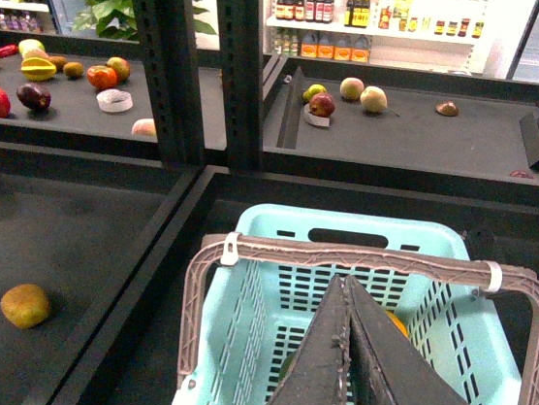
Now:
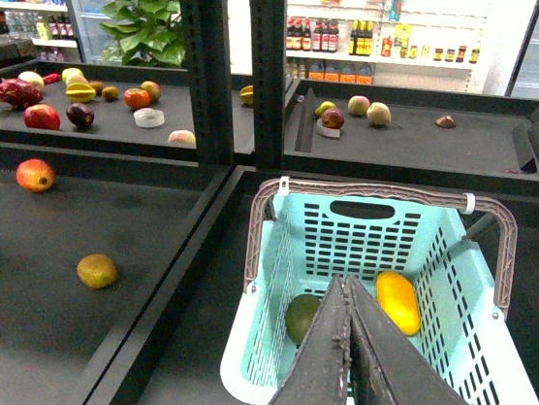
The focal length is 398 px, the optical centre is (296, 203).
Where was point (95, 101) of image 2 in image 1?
[56, 79]
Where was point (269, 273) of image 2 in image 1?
[221, 344]
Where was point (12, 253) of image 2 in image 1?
out of view
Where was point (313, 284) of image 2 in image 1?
[289, 320]
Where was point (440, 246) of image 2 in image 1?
[443, 290]
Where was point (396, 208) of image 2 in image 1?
[391, 239]
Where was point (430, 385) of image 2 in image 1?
on the gripper
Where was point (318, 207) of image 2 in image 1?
[294, 235]
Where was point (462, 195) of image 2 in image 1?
[483, 266]
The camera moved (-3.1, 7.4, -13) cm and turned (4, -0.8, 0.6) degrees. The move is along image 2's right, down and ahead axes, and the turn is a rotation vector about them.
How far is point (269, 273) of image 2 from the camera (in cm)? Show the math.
Match in image 1: (221, 344)
Lens distortion: small
With the camera's turn undone = (221, 344) rotated by (-4, 0.8, -0.6) degrees = (226, 376)
Parallax in y = 376 − 273 = 103 px
Pixels from centre = 376 − 203 = 173 px
Depth = (focal length × move down − pixels from centre × move ahead) ÷ parallax = (398 × 7.4 − 173 × (-13)) ÷ 103 = (2945.2 − (-2249)) ÷ 103 = 5194.2 ÷ 103 = 50.4 cm
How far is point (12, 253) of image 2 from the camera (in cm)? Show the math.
Match in image 1: out of view, so can't triangulate
Depth ≈ 77.4 cm
